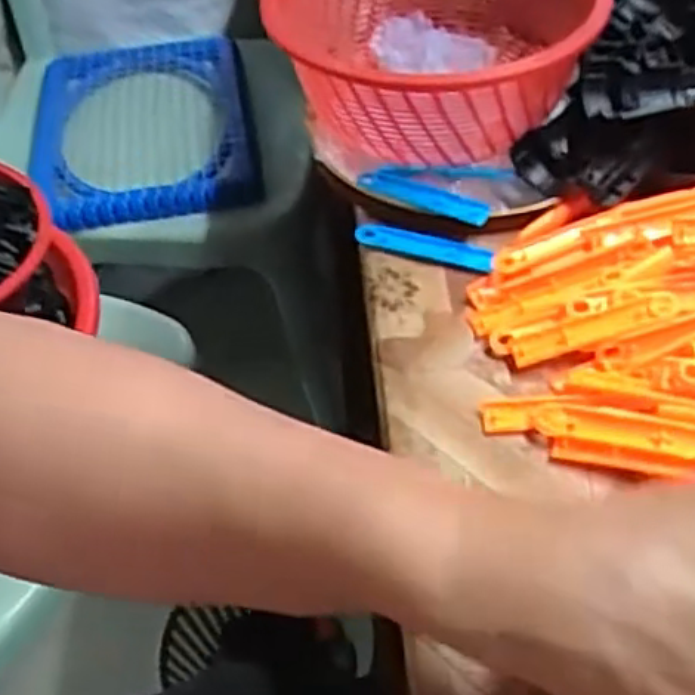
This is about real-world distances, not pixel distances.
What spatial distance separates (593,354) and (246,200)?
0.611 metres

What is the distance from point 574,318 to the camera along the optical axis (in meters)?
0.401

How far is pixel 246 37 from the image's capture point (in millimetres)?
1150

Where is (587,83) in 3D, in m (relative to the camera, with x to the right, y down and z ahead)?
(0.128, -0.141, 0.462)

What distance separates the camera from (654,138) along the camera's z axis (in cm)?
43.8

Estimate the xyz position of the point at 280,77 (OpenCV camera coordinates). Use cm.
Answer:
(-9.1, -36.5, 118.6)

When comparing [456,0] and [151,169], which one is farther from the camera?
[151,169]

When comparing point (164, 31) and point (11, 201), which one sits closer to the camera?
point (11, 201)

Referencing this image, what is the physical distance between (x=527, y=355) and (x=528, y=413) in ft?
0.105

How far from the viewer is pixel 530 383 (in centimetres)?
39.1

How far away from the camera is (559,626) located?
8.68 inches

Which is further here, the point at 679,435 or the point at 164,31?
the point at 164,31

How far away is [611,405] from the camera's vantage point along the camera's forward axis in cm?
37.2

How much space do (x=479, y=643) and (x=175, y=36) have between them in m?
1.050

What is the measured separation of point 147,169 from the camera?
1144 mm

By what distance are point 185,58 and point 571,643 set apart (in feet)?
3.324

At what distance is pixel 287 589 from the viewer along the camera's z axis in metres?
0.280

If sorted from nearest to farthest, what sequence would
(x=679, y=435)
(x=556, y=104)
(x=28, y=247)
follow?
(x=679, y=435) < (x=556, y=104) < (x=28, y=247)

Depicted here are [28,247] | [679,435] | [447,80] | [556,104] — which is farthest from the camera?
[28,247]

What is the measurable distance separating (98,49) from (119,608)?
0.766m

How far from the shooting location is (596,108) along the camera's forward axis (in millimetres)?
442

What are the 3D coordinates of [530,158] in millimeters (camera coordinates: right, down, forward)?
(98, -101, 465)
